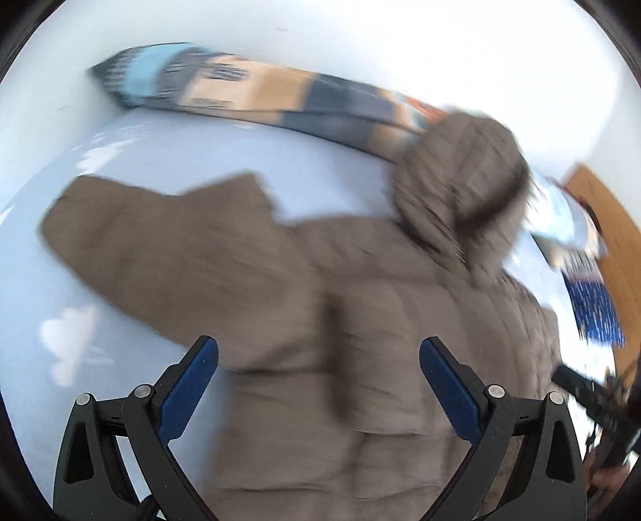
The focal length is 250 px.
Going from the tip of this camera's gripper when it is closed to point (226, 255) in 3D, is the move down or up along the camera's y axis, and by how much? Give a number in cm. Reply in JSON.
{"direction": "up", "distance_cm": 4.4}

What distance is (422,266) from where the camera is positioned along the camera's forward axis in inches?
11.25

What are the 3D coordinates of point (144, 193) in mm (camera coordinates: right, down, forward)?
(-228, -96, 253)

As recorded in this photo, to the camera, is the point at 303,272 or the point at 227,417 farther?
the point at 303,272

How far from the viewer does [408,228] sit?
0.311m

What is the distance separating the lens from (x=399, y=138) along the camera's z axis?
473mm

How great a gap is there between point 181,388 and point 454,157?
15.48 inches

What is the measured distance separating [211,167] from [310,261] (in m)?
0.256

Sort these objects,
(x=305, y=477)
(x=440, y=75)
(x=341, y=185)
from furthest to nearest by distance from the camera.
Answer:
(x=440, y=75) → (x=341, y=185) → (x=305, y=477)

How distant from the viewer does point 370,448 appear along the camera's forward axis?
14.6 centimetres

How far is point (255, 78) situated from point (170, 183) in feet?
1.087

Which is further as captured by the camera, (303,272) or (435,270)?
(435,270)

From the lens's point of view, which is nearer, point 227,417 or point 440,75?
point 227,417

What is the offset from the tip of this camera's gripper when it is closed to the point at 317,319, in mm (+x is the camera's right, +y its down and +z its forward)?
(-1, 7, 63)

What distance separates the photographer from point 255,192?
8.51 inches

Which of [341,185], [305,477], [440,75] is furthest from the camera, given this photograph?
[440,75]

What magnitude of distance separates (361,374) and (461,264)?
0.830ft

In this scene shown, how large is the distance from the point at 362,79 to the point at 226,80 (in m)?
0.556

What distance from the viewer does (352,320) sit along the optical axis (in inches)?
7.19

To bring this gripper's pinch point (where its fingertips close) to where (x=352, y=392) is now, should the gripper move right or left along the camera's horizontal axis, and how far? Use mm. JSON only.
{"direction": "right", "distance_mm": 23}

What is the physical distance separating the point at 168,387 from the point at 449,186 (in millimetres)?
393

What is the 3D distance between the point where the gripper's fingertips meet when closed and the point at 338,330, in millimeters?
55

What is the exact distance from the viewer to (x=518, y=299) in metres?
0.319

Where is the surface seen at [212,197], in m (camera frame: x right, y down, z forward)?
(-0.105, -0.069, 0.220)

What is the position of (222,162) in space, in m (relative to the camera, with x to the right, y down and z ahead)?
(-0.166, -0.181, 0.373)

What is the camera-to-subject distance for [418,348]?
176mm

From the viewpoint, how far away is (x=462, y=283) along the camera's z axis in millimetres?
286
